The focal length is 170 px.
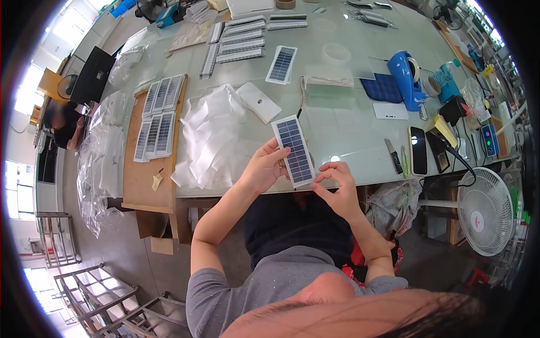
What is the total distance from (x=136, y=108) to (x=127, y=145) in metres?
0.17

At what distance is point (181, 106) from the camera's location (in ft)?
1.68

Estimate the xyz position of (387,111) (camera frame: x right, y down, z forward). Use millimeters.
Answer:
(387, -197, 458)

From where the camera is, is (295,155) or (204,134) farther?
(204,134)

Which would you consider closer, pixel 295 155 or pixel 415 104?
pixel 295 155

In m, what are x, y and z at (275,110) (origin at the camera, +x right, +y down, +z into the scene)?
(0.013, -0.169, 0.464)

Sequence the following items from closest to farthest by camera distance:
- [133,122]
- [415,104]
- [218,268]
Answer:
[218,268], [415,104], [133,122]

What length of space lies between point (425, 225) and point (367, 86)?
1462mm

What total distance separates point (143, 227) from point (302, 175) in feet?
3.97

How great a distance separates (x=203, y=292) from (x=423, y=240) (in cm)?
182.0

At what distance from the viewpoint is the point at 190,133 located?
0.45m

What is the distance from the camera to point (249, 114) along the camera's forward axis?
488 mm

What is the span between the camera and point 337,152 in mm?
466

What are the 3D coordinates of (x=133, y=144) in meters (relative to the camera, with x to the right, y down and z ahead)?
(-0.539, -0.102, 0.519)

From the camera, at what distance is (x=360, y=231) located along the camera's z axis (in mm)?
344

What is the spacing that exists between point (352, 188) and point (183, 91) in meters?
0.61

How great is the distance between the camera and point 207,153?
16.97 inches

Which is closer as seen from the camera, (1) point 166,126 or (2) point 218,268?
(2) point 218,268

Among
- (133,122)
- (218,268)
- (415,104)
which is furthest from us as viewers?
(133,122)

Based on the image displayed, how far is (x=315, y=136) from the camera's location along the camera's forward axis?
1.554 feet

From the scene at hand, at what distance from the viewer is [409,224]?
2.532ft

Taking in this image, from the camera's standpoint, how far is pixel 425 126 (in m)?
0.43

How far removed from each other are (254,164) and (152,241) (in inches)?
48.88
